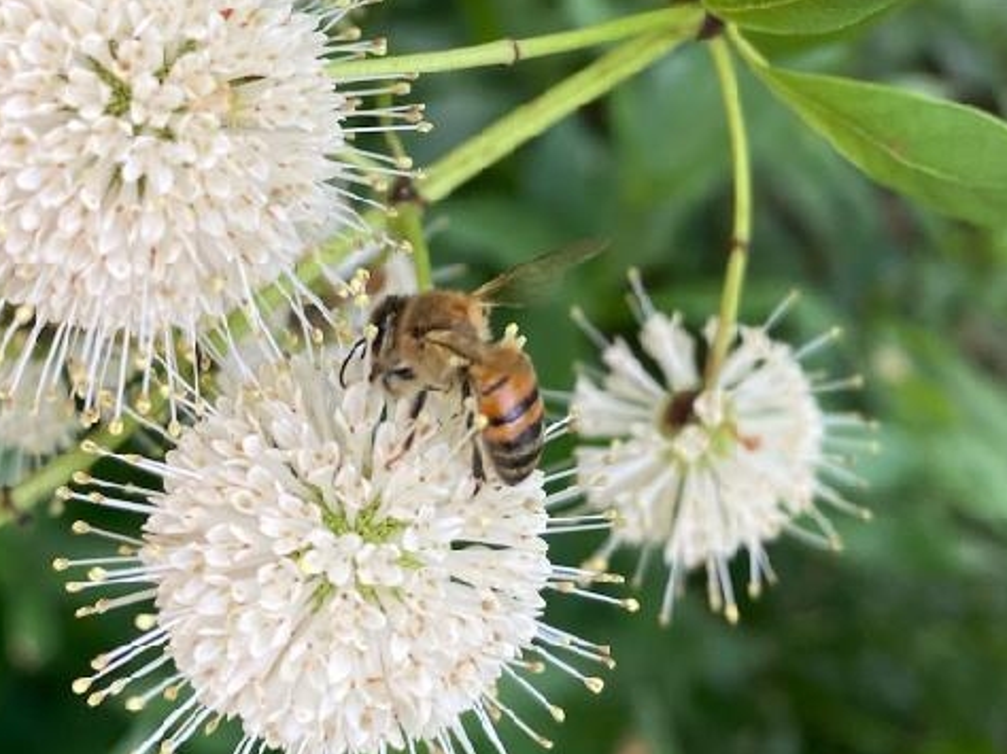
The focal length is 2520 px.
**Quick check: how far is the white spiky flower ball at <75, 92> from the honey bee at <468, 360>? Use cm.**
Approx. 2.8 cm

